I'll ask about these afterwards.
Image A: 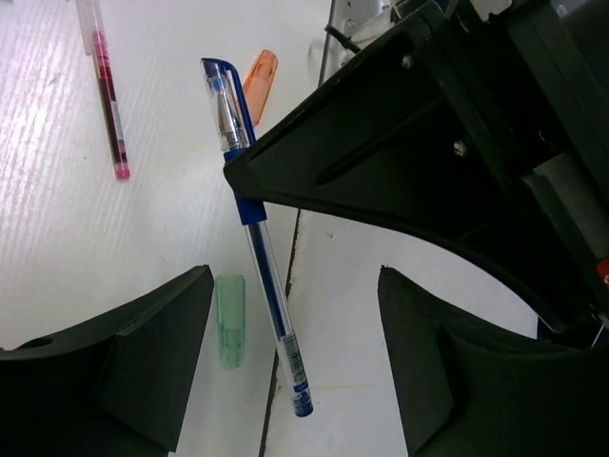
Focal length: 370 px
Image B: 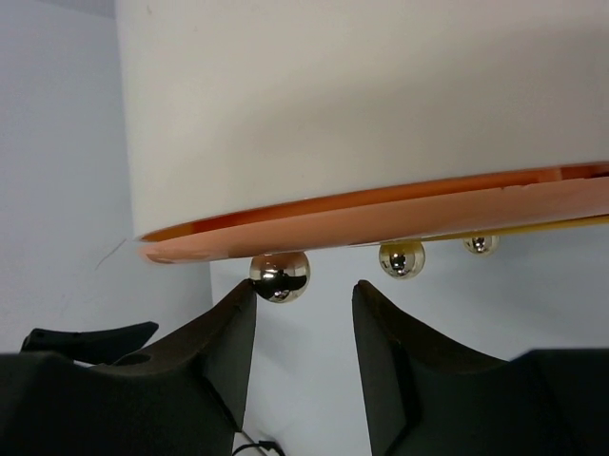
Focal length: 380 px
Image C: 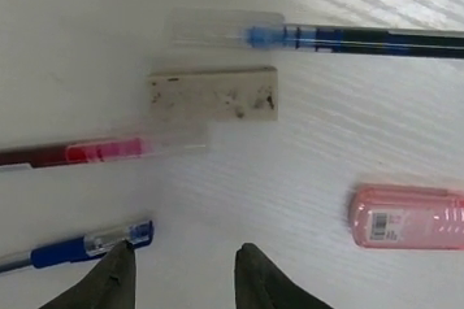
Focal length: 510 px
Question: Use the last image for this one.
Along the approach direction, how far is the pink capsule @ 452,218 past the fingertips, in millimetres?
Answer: 46

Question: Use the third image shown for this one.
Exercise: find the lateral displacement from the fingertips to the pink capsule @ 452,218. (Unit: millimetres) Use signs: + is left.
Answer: -113

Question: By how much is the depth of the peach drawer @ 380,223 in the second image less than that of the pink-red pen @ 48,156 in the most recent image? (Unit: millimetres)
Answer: 152

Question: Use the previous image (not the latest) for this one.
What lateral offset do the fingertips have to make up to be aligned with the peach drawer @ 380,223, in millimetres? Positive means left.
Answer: -17

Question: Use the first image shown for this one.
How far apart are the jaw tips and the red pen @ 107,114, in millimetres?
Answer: 229

